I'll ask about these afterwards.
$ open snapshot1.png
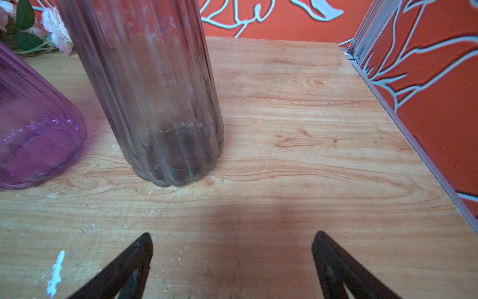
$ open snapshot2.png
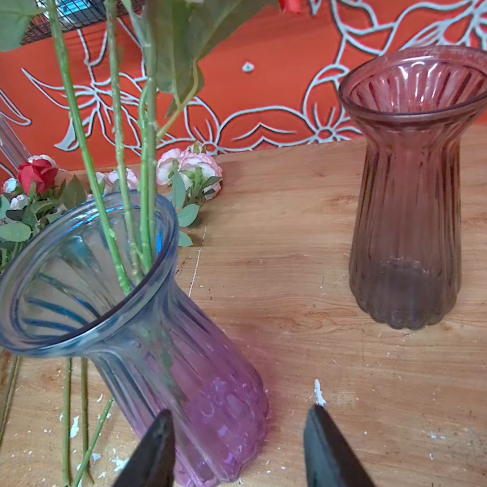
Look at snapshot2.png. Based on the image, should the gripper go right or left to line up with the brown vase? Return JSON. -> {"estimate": "right"}
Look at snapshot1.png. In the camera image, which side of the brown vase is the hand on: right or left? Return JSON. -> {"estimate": "right"}
